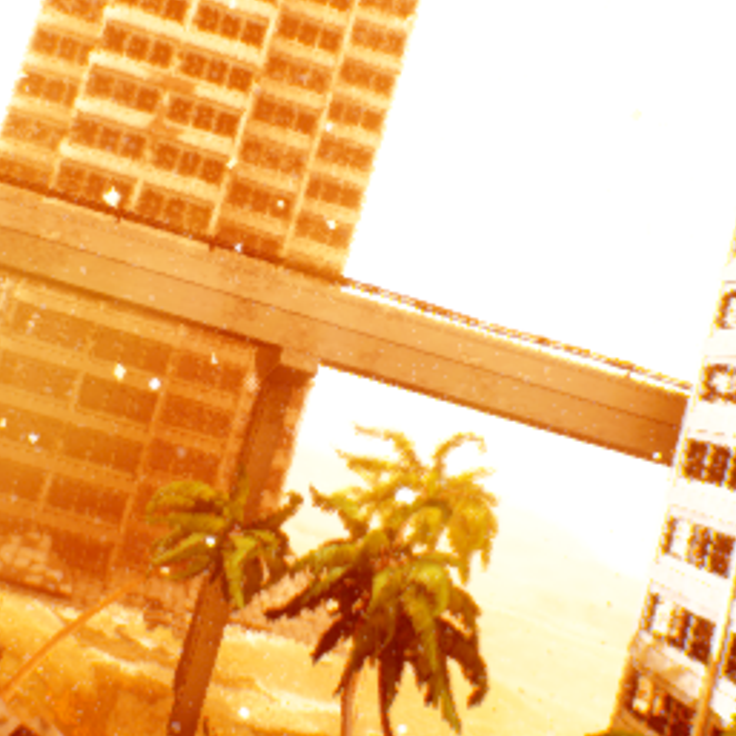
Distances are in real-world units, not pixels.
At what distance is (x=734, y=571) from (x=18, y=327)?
135 ft

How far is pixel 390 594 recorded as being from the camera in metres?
32.2

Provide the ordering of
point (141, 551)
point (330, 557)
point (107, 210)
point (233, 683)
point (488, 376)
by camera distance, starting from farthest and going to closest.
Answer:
point (141, 551) > point (233, 683) > point (488, 376) > point (107, 210) > point (330, 557)

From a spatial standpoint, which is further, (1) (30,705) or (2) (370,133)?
(2) (370,133)

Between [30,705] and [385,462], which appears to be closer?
[30,705]

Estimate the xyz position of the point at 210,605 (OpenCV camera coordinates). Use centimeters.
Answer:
(-723, 1040, 4124)

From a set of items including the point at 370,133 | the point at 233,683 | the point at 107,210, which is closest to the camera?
the point at 107,210

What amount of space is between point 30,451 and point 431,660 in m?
29.8

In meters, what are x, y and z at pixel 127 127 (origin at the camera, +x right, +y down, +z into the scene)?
(-14.70, -14.61, 52.96)

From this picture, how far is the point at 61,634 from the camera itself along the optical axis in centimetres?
3299

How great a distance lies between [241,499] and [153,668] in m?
15.3

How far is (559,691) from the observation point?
7277cm

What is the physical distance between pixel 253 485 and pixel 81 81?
31.7 m

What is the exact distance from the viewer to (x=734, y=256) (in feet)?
126

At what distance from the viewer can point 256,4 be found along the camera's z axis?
178 ft

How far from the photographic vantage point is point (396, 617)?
33440 mm

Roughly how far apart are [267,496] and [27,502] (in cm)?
1816

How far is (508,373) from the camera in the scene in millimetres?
39709

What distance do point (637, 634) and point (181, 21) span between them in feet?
149

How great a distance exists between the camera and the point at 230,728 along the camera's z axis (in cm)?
4311

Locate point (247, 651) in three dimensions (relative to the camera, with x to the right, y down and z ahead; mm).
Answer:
(-6906, 15299, 51332)

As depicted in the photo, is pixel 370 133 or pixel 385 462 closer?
pixel 385 462

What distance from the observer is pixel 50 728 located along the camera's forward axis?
2864 centimetres
